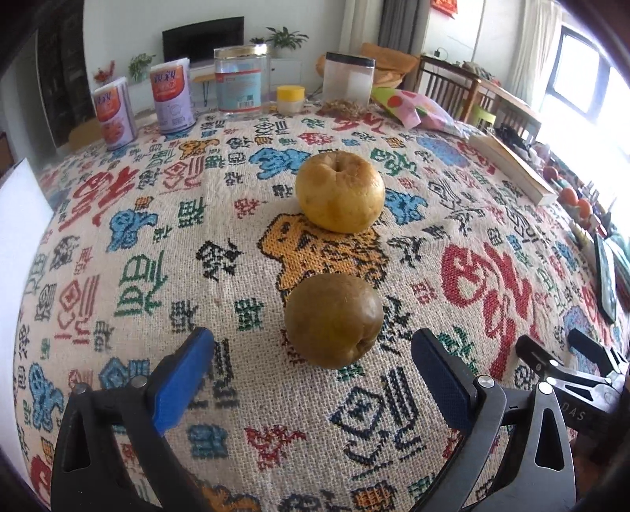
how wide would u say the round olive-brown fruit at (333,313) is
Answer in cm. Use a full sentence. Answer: The round olive-brown fruit at (333,313) is approximately 4.6 centimetres in width.
